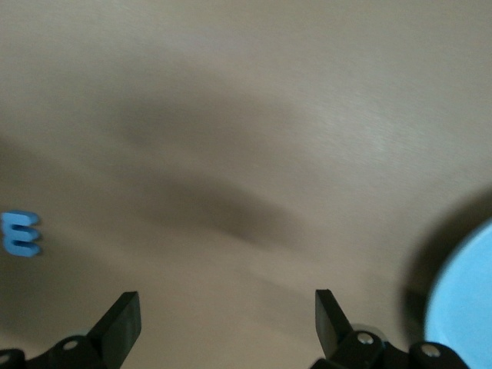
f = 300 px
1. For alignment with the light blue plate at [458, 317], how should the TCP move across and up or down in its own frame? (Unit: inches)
6.7 in right, then 1.8 in down
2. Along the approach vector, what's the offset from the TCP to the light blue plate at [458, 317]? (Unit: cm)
roughly 5.2 cm
